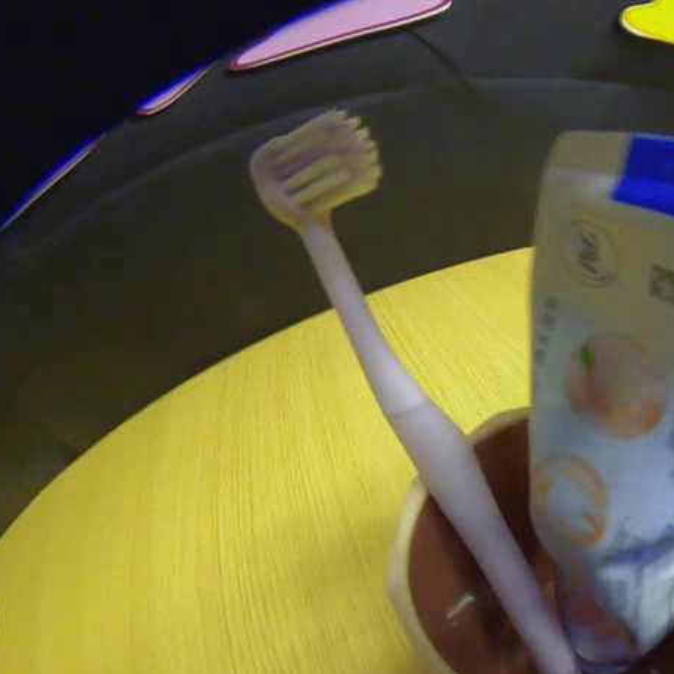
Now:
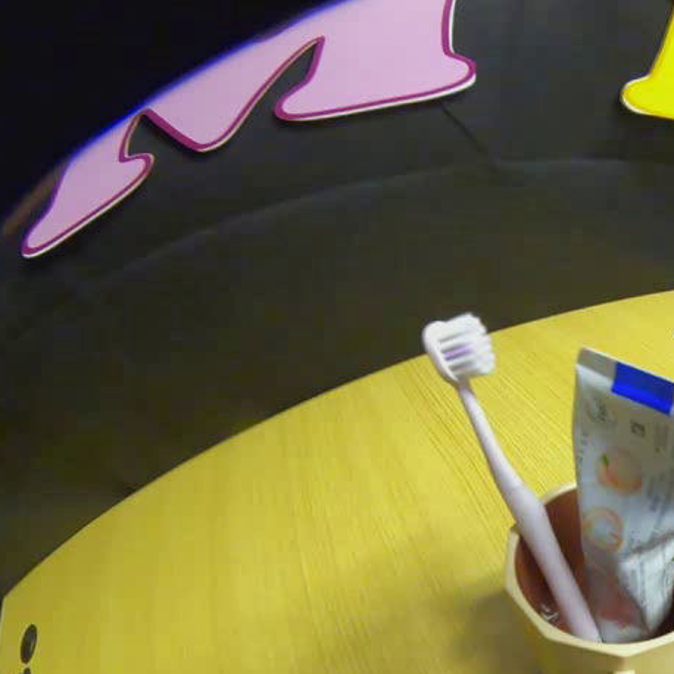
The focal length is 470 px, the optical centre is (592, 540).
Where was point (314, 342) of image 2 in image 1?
[261, 274]
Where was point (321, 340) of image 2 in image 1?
[269, 272]
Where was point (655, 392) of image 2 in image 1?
moved
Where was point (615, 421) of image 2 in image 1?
moved
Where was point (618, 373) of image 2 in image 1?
moved
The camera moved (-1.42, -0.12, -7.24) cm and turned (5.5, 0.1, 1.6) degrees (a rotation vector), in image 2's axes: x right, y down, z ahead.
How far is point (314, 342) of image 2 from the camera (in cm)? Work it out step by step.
In image 1: (261, 274)
Lens distortion: too large to triangulate
Estimated depth: about 33.0 cm
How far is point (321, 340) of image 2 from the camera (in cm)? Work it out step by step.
In image 1: (269, 272)
Lens distortion: too large to triangulate
Estimated depth: about 33.4 cm
